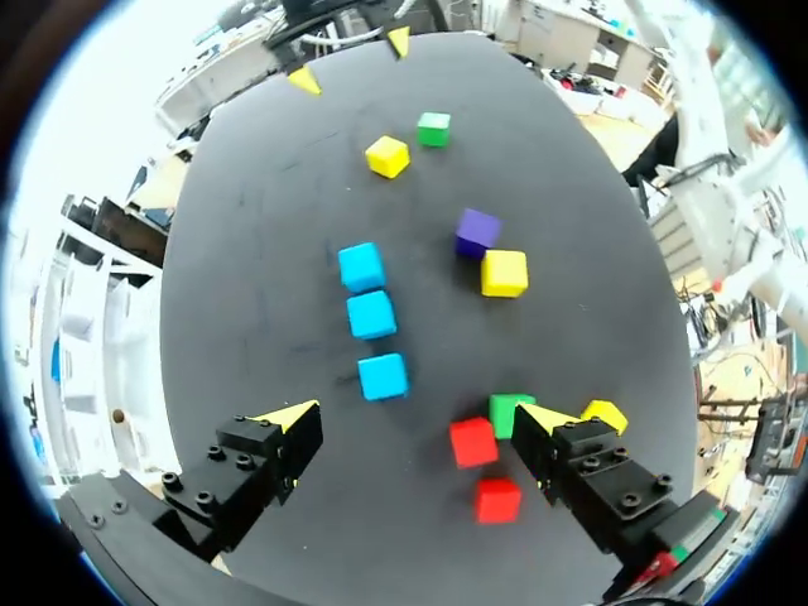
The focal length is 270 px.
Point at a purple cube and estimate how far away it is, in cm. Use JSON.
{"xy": [477, 230], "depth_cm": 20.8}
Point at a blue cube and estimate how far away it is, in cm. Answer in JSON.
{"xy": [383, 373], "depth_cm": 19.0}
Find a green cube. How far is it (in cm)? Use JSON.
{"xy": [433, 125], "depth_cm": 24.0}
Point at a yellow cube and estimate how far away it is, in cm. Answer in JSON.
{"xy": [503, 265], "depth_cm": 20.0}
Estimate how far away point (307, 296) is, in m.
0.24
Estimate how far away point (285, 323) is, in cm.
23.6
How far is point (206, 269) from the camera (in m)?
0.26
